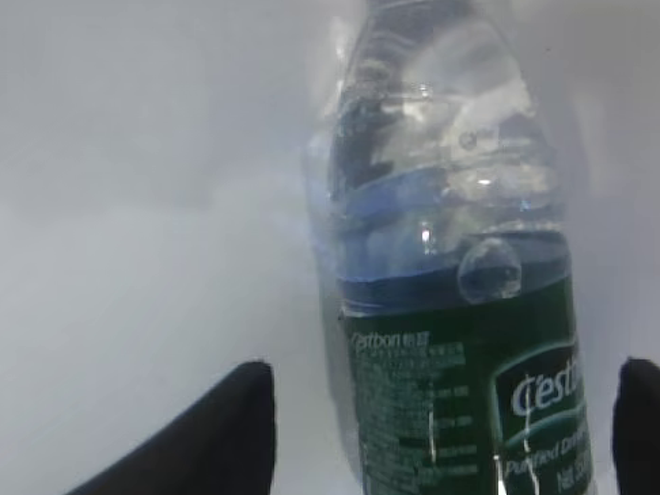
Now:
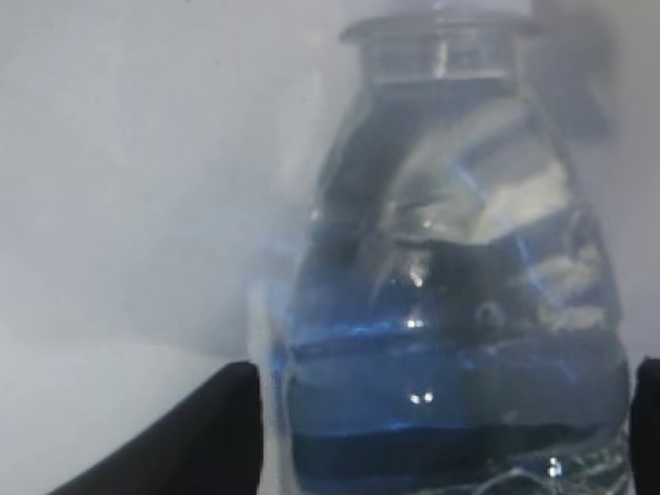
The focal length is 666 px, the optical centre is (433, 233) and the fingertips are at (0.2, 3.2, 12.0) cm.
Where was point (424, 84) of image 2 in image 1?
[410, 5]
